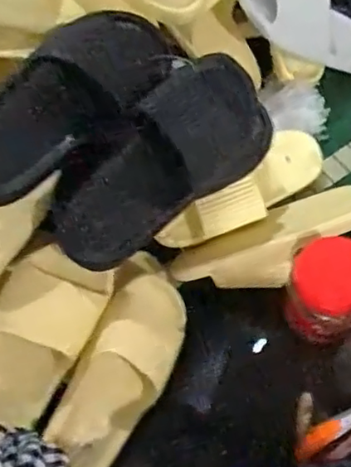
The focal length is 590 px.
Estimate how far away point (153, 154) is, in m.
0.632
